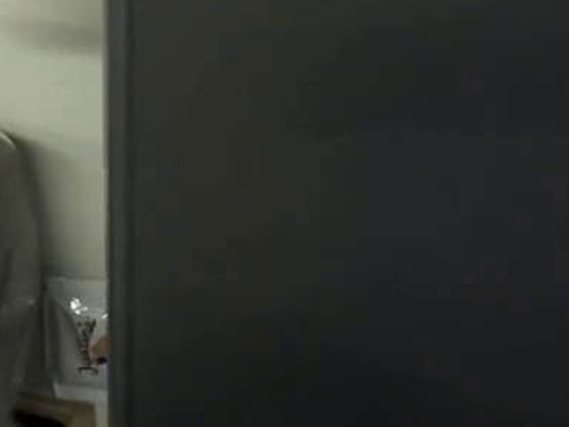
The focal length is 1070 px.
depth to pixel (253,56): 21 cm
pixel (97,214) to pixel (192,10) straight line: 30 cm
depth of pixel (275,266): 24 cm
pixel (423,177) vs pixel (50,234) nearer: Pixel (423,177)
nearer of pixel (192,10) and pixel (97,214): Pixel (192,10)
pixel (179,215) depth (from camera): 23 cm
